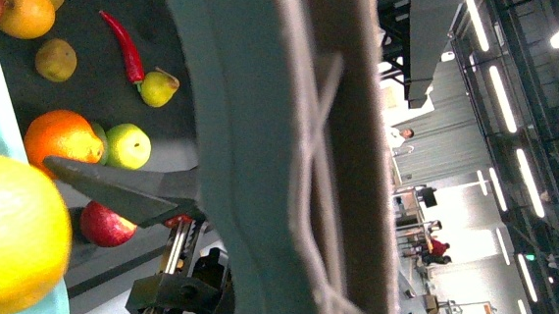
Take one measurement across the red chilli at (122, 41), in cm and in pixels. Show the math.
Actual size: about 13.3 cm
Opposite edges: (112, 17), (141, 83)
Size in pixels = sqrt((141 - 112)^2 + (83 - 17)^2) = 72 px
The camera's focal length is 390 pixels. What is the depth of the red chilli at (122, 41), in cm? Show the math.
Depth = focal length * actual size / size in pixels = 390 * 13.3 / 72 = 72.0 cm
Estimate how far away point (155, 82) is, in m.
0.750
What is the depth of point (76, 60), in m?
0.629
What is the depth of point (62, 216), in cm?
14.4
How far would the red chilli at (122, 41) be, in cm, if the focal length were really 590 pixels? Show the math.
Depth = focal length * actual size / size in pixels = 590 * 13.3 / 72 = 109.0 cm
